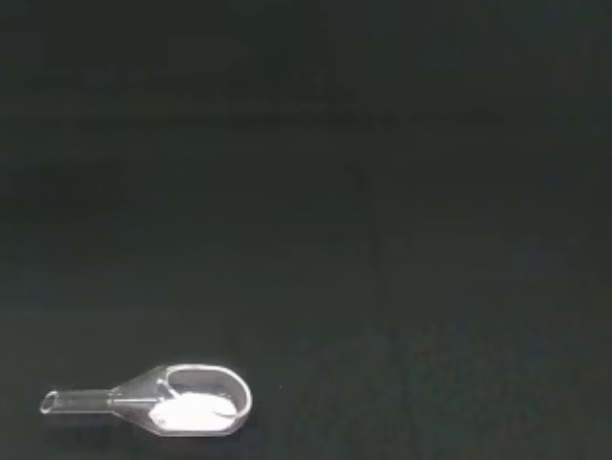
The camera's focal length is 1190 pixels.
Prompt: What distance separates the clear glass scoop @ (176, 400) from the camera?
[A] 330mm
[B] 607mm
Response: [B] 607mm

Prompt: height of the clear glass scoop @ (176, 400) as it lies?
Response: 18mm

